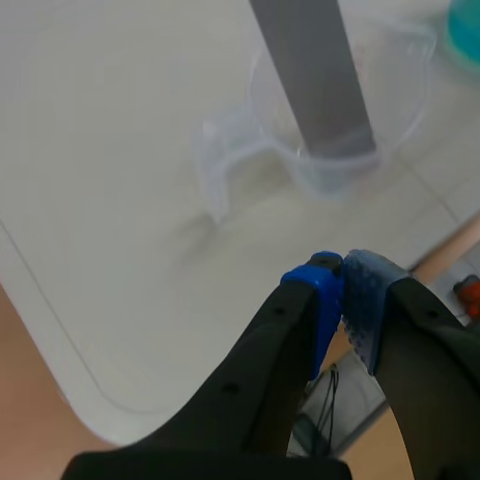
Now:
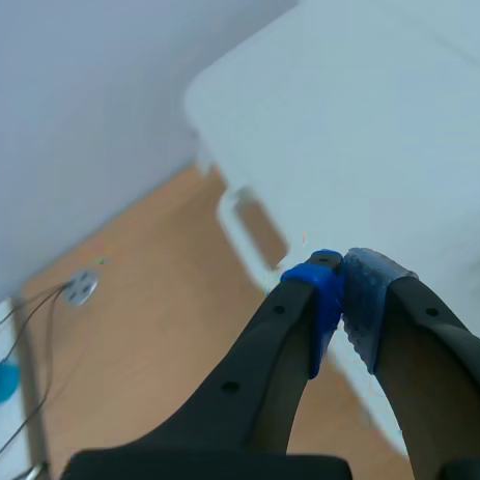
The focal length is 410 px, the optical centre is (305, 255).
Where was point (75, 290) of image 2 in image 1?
out of view
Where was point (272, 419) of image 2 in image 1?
on the gripper
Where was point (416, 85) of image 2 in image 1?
out of view
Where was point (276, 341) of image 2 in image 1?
on the gripper
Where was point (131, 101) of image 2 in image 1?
out of view
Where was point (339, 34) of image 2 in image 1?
out of view
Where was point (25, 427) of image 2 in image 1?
out of view
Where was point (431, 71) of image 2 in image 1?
out of view
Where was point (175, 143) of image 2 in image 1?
out of view
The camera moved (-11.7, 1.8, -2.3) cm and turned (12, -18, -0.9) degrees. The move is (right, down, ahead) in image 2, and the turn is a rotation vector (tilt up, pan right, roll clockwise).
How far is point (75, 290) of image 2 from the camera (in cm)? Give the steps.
Match in image 1: out of view, so can't triangulate
Depth ~ 72.1 cm
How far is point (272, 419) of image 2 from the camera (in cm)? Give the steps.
Match in image 1: it moves with the camera, so can't triangulate
Depth ~ 7.3 cm
